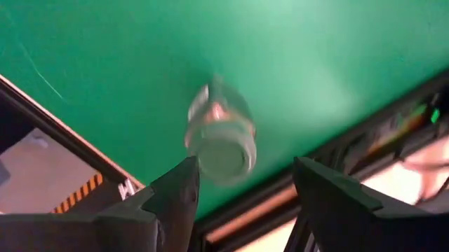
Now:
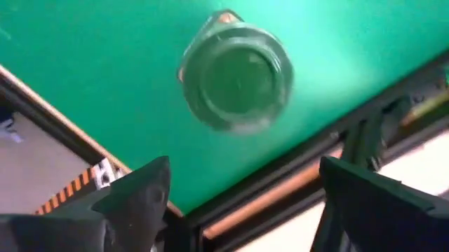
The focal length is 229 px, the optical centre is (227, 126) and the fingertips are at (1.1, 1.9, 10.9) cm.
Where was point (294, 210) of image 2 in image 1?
[280, 220]
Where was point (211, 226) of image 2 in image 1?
[212, 233]
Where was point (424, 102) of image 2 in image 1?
[380, 138]
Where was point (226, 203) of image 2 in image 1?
[225, 214]
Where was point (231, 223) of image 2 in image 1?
[228, 231]
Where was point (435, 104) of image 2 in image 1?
[388, 141]
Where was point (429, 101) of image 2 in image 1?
[383, 138]
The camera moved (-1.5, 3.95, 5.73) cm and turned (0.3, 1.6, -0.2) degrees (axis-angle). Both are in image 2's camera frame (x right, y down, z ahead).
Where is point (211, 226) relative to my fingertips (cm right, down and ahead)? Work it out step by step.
In image 1: (212, 233)
Lens distortion: small
Without the rotation = (212, 233) rotated by (-0.3, -1.6, 0.2) degrees = (205, 235)
Parallax in y = 235 − 226 = 9 px, too small to triangulate
Depth ≈ 31.4 cm
Right of the camera = (x − centre x) × depth / focal length = (211 − 227) × 31.4 / 229 = -2.2 cm
Down from the camera = (y − centre y) × depth / focal length = (226 − 126) × 31.4 / 229 = 13.7 cm
From the fingertips = (right, down, depth) − fingertips = (-2.2, 13.7, 31.4) − (1.1, 1.9, 10.9) = (-3.3, 11.8, 20.5) cm
Would closing now pinch that exact spot? no
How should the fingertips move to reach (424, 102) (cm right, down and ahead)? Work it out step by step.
In image 1: (380, 138)
Lens distortion: small
Without the rotation = (380, 138) rotated by (-0.3, -1.6, 0.2) degrees = (371, 139)
Parallax in x = 371 − 424 = -53 px
Pixels from centre = 371 − 227 = 144 px
Depth = (focal length × move right − pixels from centre × move ahead) / parallax = (229 × (-1.5) − 144 × 5.73) / (-53) = (-343.5 − 825.12) / (-53) = -1168.62 / (-53) = 22.0 cm
Right of the camera ≈ 19.1 cm
Down from the camera ≈ -2.4 cm
From the fingertips = (right, down, depth) − fingertips = (19.1, -2.4, 22.0) − (1.1, 1.9, 10.9) = (18.0, -4.3, 11.1) cm
Would closing now pinch that exact spot? no
